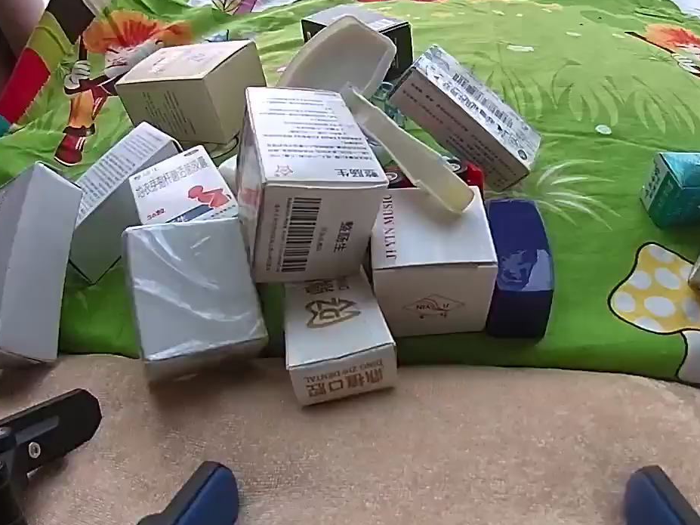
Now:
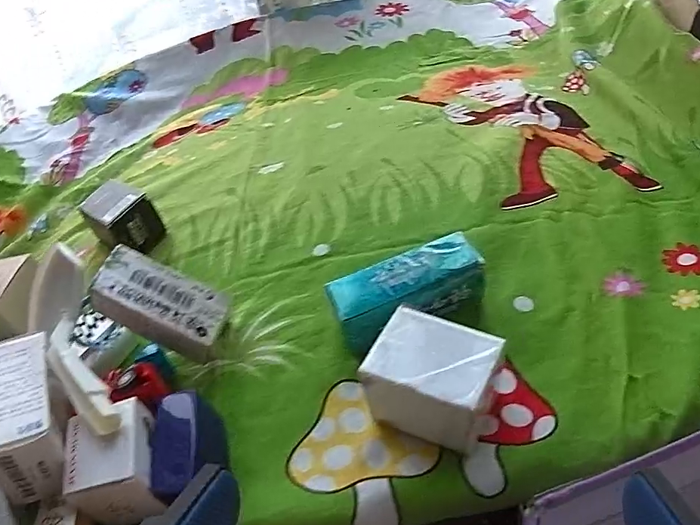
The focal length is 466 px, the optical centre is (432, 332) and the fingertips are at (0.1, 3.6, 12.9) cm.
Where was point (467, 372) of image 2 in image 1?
out of view
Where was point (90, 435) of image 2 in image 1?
[416, 211]
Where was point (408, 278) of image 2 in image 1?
out of view
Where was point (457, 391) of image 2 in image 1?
out of view
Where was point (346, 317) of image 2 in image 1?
[680, 185]
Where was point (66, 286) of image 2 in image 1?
[356, 64]
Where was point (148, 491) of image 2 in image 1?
[491, 288]
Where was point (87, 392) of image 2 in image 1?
[436, 158]
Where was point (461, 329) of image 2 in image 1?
out of view
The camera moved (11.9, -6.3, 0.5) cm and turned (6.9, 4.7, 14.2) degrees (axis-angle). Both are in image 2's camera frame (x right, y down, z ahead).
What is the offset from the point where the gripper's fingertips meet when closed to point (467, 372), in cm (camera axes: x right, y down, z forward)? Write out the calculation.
Same point in image 1: out of view, so can't triangulate
Estimated depth ≈ 16.1 cm
Right of the camera = (x - centre x) * depth / focal length = (467 - 432) * 16.1 / 466 = 1.2 cm
Down from the camera = (y - centre y) * depth / focal length = (372 - 332) * 16.1 / 466 = 1.4 cm
Offset = (right, down, depth) - fingertips = (1.2, 1.4, 16.1) - (0.1, 3.6, 12.9) = (1.1, -2.2, 3.2) cm
Between the fingers? no
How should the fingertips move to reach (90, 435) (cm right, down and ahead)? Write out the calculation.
Same point in image 1: (416, 211)
Lens distortion: too large to triangulate
Estimated depth ≈ 15.4 cm
Right of the camera ≈ -14.5 cm
Down from the camera ≈ 4.4 cm
Offset = (right, down, depth) - fingertips = (-14.5, 4.4, 15.4) - (0.1, 3.6, 12.9) = (-14.6, 0.8, 2.5) cm
Between the fingers? no
